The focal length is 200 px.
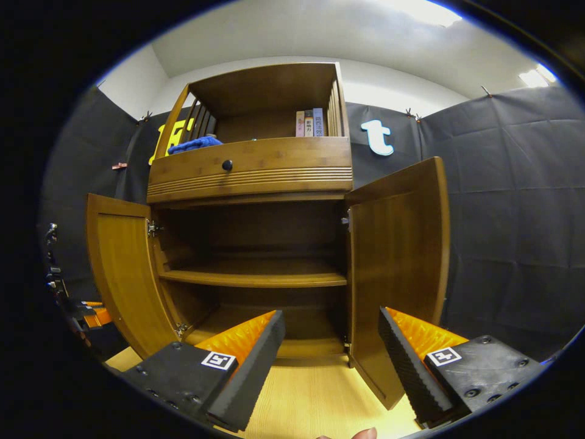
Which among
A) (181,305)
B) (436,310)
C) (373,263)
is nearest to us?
(436,310)

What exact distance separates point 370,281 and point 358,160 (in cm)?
88.1

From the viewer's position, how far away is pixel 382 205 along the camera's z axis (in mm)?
260

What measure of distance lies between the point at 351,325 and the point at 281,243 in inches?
18.41

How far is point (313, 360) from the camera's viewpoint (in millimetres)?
530

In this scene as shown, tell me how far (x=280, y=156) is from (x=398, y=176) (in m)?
0.291

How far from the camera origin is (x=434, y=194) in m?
0.148

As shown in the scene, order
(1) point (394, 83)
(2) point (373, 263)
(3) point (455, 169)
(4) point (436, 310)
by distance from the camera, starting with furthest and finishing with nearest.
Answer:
1. (1) point (394, 83)
2. (3) point (455, 169)
3. (2) point (373, 263)
4. (4) point (436, 310)

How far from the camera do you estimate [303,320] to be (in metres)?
0.693

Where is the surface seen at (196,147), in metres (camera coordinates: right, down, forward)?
(-0.289, -0.235, 0.488)

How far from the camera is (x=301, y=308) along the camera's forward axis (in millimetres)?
810

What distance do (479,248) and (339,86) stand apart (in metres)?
1.030

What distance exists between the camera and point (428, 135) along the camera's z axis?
3.193ft

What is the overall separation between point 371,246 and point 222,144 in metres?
0.433

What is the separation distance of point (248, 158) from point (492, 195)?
3.451ft

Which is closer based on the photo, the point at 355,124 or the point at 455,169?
the point at 455,169

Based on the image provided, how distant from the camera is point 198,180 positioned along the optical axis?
43.9 cm

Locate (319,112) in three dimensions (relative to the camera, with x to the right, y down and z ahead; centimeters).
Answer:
(8.8, -48.5, 66.8)

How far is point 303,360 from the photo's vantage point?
0.535m

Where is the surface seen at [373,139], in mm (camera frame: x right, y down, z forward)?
(466, -554, 1006)

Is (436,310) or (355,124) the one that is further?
(355,124)

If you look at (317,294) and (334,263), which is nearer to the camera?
(334,263)

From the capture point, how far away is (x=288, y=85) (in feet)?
2.017
